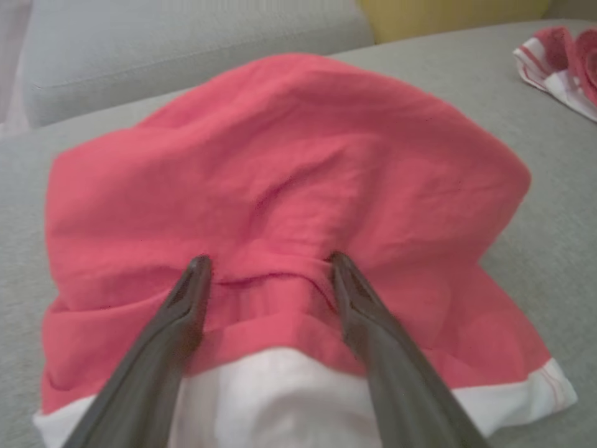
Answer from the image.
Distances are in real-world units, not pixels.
Operator: What is the Euclidean distance between the point at (353,203) and the point at (545,144)?
Robot: 0.209 m
Operator: The point at (489,37) and the point at (525,393): which is further from the camera?
Robot: The point at (489,37)
Operator: Any idea how far the point at (525,393) is from the red garment at pixel (295,156)?
Robot: 0.120 m
Operator: For this image, determine the depth of the red garment at pixel (295,156).
Robot: 0.097 m
